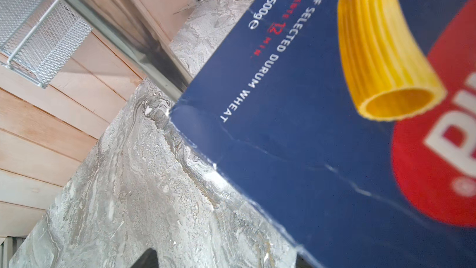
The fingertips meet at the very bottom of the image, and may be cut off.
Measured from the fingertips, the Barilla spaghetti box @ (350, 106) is 81 mm away.
